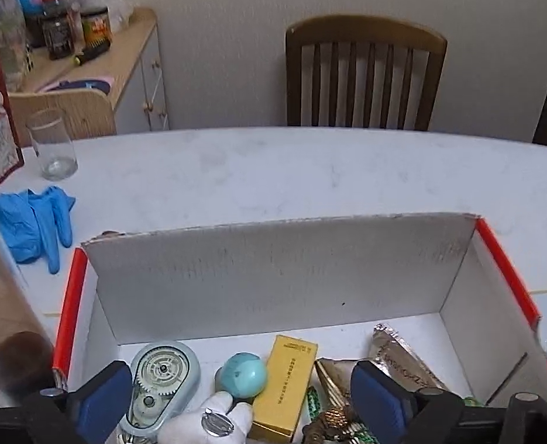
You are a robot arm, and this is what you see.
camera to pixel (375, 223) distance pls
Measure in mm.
288
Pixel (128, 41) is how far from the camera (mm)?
870
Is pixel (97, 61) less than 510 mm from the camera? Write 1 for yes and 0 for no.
0
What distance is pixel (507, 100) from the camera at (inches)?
51.2
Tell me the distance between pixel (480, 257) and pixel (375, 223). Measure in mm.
85
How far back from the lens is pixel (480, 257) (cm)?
29.1
